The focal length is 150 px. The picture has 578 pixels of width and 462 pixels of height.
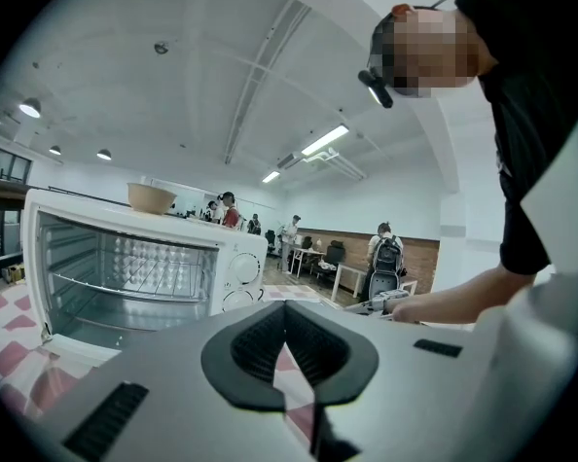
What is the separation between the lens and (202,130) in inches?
135.48

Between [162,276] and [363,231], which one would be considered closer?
[162,276]

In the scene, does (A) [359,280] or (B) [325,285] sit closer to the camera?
(A) [359,280]

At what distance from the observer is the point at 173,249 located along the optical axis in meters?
0.36

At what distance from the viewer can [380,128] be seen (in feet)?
7.17

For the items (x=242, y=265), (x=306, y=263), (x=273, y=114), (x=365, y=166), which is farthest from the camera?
(x=306, y=263)

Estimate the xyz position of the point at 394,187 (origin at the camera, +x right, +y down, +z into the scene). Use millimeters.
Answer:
(2211, -916, 2650)

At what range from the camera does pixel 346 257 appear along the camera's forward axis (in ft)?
11.29

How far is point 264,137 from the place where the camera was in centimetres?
354.6

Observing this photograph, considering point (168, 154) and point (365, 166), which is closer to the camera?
point (365, 166)

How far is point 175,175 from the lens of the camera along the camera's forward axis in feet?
14.99

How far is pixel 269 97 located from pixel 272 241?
498.4 centimetres

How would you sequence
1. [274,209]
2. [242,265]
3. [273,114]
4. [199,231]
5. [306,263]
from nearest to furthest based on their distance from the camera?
[199,231]
[242,265]
[273,114]
[306,263]
[274,209]

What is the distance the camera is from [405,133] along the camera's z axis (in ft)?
6.63

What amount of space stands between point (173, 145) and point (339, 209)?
638.9cm

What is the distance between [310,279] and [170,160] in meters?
6.55

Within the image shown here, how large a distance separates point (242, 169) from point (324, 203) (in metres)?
3.57

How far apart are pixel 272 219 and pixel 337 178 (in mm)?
3119

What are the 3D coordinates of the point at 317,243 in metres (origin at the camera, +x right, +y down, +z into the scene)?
(0.837, 0.368, 4.224)

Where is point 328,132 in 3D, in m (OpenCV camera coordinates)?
(0.696, -1.713, 2.247)

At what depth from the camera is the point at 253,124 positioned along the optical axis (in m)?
3.06

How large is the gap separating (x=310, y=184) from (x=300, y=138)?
192.4 cm

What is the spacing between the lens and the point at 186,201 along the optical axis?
5.15 meters
